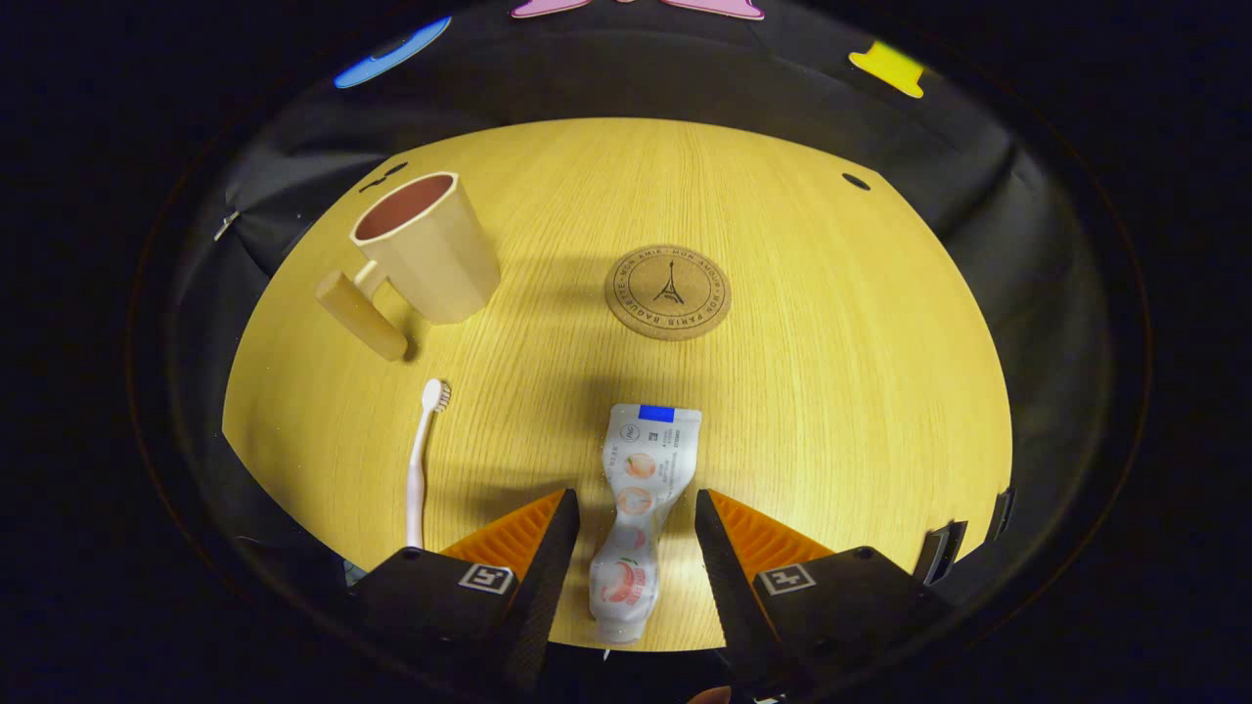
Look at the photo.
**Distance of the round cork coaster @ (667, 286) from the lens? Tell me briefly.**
Depth: 24.2 cm.

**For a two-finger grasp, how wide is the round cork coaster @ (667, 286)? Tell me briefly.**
I'd say 10.0 cm.

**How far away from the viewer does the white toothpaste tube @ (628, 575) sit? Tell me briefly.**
Looks like 11.2 cm.

